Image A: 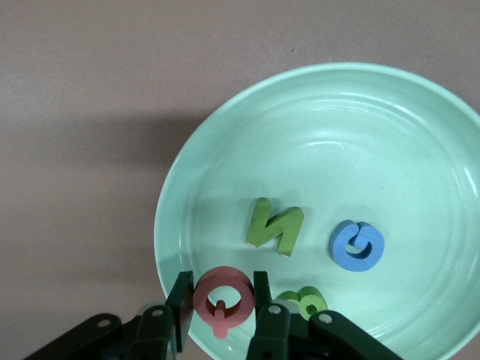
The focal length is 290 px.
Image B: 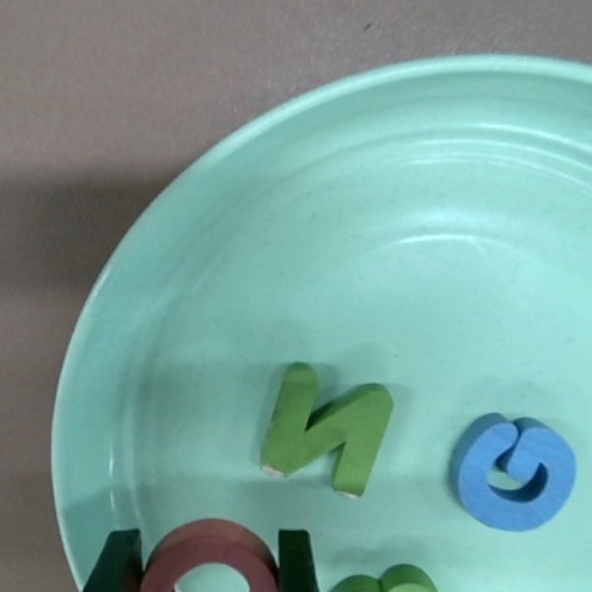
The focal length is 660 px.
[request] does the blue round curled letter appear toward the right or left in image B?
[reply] Right.
